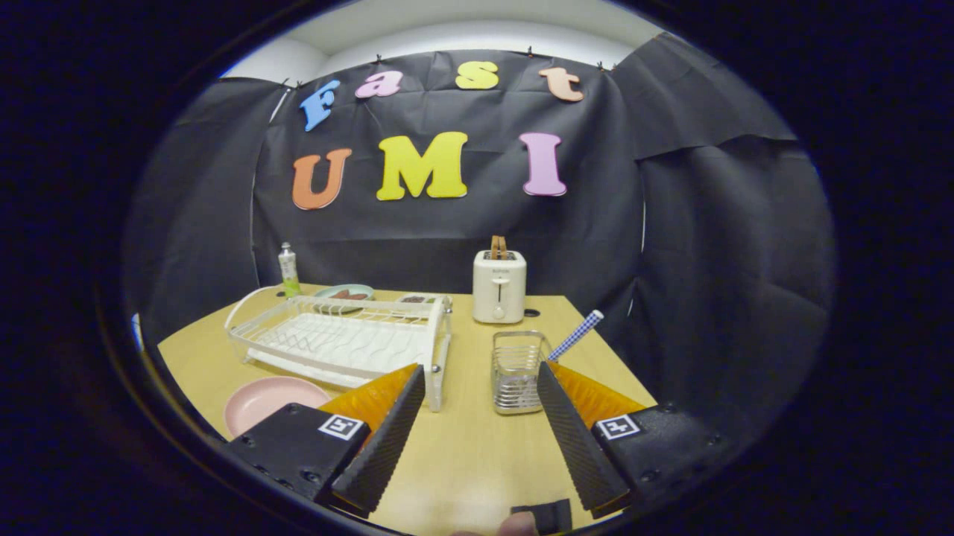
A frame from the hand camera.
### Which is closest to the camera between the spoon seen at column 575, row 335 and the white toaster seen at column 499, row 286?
The spoon.

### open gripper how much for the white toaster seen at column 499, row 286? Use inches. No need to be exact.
4 in.

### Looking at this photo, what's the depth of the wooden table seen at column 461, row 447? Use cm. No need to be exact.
19 cm.

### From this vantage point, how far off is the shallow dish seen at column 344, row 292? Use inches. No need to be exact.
27 in.

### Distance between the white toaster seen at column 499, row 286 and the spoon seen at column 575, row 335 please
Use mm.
290 mm.

